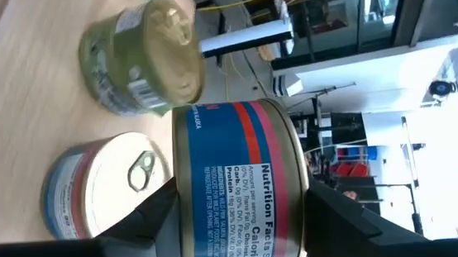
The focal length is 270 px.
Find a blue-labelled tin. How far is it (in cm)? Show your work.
Pixel: (239, 190)
Endpoints: (180, 197), (308, 188)
Size in pixels = sqrt((308 - 180)^2 + (197 - 188)^2) = 128 px
Actual size ≈ 4.3 cm
Distance = focal length * actual size / size in pixels = 270 * 4.3 / 128 = 9.1 cm
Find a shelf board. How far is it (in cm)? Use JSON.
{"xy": [0, 90], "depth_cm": 15.5}
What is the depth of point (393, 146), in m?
4.68
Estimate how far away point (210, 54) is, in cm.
254.0
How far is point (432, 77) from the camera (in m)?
4.70
